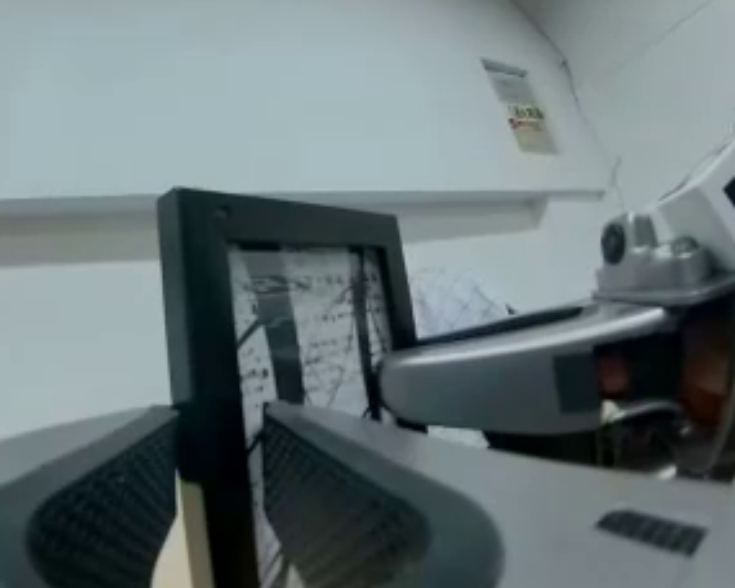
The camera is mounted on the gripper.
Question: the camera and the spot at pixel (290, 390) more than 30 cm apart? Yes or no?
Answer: no

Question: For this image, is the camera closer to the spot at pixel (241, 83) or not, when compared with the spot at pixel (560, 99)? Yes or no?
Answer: yes

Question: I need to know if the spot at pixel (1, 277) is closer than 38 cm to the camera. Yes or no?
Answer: no

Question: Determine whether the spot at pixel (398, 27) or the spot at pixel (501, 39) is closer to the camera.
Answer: spot at pixel (398, 27)

